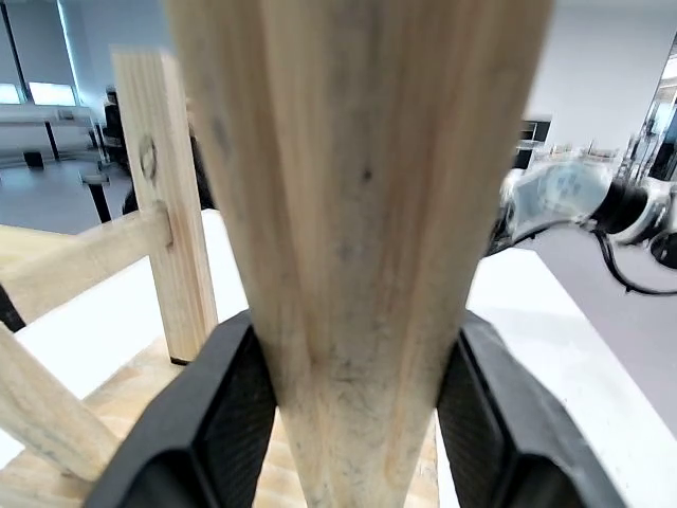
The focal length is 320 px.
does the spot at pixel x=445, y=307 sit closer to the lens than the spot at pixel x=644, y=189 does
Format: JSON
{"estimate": true}

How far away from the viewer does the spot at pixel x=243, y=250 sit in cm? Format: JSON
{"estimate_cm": 6.1}

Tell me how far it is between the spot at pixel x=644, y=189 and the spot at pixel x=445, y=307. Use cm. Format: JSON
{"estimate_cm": 38.8}

